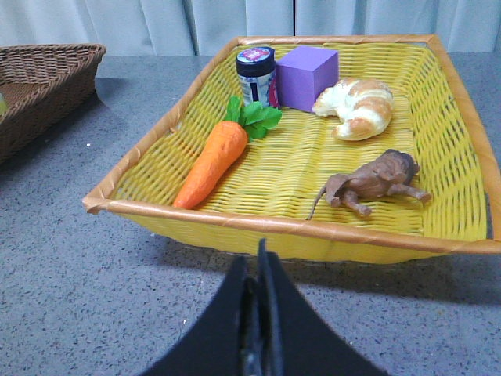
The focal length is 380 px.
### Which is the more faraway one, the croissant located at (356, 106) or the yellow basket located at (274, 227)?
The croissant is the farther one.

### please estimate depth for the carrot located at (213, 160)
38.1cm.

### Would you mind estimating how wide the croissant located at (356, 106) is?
Best guess: 9.5cm.

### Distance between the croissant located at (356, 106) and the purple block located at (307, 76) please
They're about 7.5cm apart.

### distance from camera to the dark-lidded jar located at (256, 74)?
Approximately 45.5cm.

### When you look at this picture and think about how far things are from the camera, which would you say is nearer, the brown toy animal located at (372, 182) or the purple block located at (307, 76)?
Pretty sure it's the brown toy animal.

